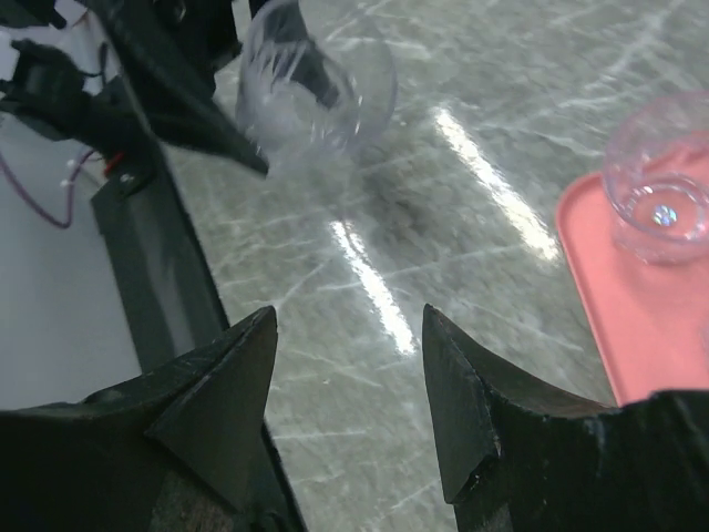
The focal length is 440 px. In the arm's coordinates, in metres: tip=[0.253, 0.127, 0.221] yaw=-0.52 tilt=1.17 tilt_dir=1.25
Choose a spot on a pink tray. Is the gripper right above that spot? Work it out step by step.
Pink tray: pixel (648, 310)
Going straight down, the gripper lands at: (473, 350)
Offset right in the image ≈ 0.119 m
Offset up in the image ≈ 0.023 m
Image right, in the arm's axes = (cos(yaw), sin(yaw)) = (cos(-0.52), sin(-0.52)) = (0.868, -0.497)
Image up, in the arm's axes = (-sin(yaw), cos(yaw)) = (0.497, 0.868)
Move = offset right × image right + offset up × image up = 0.119 × (0.868, -0.497) + 0.023 × (0.497, 0.868) = (0.115, -0.039) m
New position = tip + move = (0.253, 0.127) + (0.115, -0.039) = (0.368, 0.088) m
Length of the move = √(0.115² + (-0.039)²) = 0.121 m
Lined up (within 0.02 m)? 0.121 ≥ 0.02, so no
